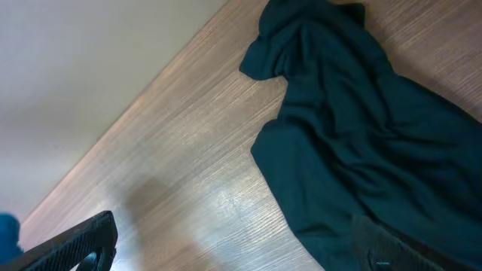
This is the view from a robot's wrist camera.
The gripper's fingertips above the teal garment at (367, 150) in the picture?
No.
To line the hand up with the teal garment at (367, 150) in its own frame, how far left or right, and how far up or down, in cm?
It's 14.7 centimeters right and 6.2 centimeters down.
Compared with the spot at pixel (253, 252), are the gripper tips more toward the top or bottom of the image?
The gripper tips are closer to the top edge than the spot at pixel (253, 252).
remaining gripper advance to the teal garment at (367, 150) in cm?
Looks like 17.6 centimeters.
